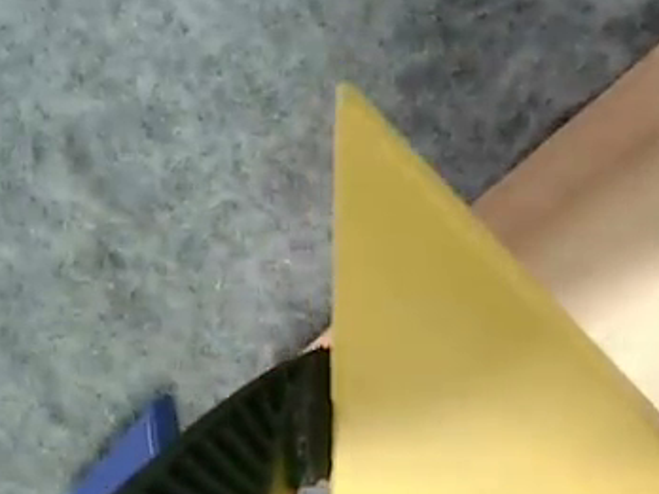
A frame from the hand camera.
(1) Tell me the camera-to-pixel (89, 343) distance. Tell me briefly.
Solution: 20.7 centimetres from the camera.
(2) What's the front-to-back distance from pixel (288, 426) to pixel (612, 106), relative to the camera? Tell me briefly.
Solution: Pixel (612, 106) is 2.1 centimetres farther back.
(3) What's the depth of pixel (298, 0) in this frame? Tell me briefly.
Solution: Approximately 16.0 centimetres.
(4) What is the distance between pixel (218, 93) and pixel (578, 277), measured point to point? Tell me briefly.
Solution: ~8.0 centimetres
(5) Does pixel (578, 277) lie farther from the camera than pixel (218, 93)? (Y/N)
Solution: N
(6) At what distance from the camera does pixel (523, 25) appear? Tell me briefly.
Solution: Its depth is about 14.3 centimetres.
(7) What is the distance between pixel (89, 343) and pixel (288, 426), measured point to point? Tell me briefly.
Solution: I get 10.9 centimetres.
